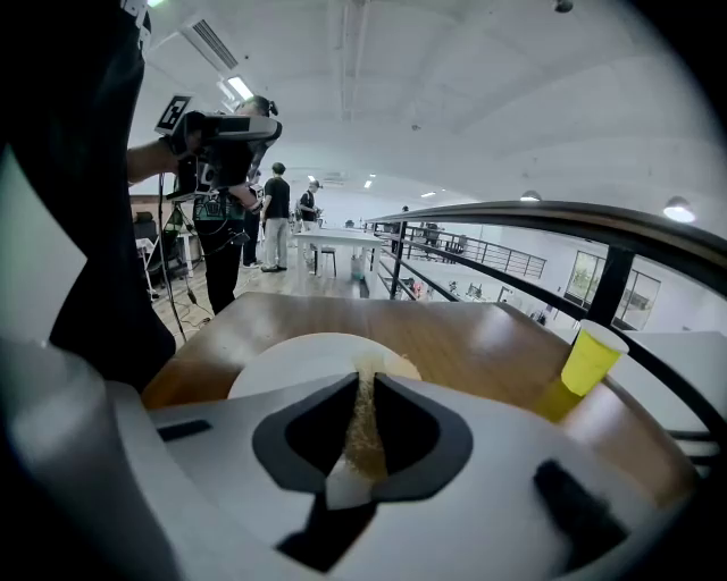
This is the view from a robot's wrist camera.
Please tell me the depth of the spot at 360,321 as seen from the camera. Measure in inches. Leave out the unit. 9.8
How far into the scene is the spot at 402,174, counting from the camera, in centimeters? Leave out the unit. 374.3
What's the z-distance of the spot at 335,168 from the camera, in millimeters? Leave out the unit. 3634
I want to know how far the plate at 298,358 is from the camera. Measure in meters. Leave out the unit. 0.158
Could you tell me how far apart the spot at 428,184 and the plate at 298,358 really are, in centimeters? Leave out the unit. 491.7
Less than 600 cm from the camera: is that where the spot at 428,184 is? Yep
